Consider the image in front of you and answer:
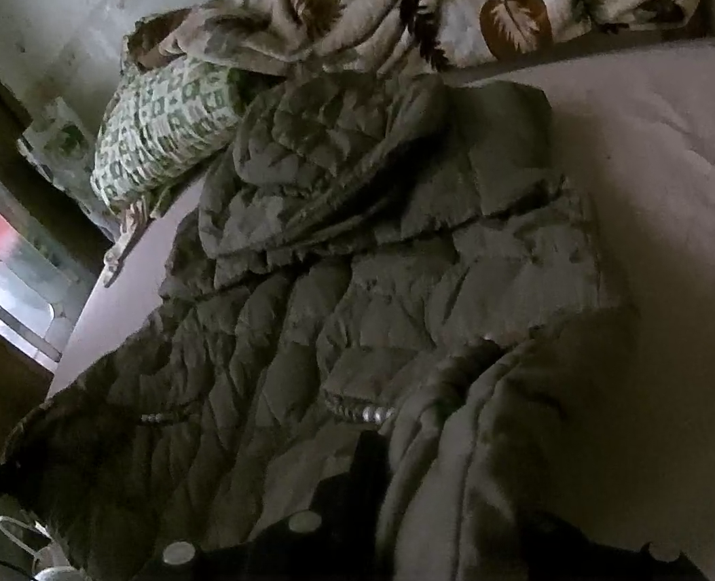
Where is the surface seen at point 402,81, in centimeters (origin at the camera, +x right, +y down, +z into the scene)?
(4.1, -22.4, 40.7)

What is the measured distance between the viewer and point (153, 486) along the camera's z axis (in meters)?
0.296

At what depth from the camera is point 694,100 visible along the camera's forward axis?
0.335 meters

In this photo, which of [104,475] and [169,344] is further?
[169,344]

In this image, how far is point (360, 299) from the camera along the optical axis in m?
0.326

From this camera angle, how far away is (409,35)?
1.884ft

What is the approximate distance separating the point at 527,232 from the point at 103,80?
1.283 metres

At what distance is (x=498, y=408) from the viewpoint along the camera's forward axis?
4.06 inches

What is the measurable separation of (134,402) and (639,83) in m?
0.694

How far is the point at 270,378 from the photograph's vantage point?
31.7cm

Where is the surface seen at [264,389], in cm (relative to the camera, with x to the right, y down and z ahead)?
(-7.3, 7.5, 31.3)

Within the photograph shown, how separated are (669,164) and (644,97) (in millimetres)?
149

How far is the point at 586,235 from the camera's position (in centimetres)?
25.3

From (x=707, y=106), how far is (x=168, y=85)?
853mm

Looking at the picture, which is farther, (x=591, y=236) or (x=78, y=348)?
(x=78, y=348)

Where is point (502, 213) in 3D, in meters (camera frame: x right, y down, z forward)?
(0.112, -0.062, 0.311)

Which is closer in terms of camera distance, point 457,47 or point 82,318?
point 457,47

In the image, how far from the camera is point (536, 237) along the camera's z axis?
273 millimetres

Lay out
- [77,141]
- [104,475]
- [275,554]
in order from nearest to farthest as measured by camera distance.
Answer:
[275,554] → [104,475] → [77,141]

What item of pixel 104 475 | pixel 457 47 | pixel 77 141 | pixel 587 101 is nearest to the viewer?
pixel 104 475

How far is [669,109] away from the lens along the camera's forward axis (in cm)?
34.4

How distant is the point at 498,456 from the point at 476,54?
2.113 feet

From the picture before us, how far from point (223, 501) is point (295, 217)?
0.237 m
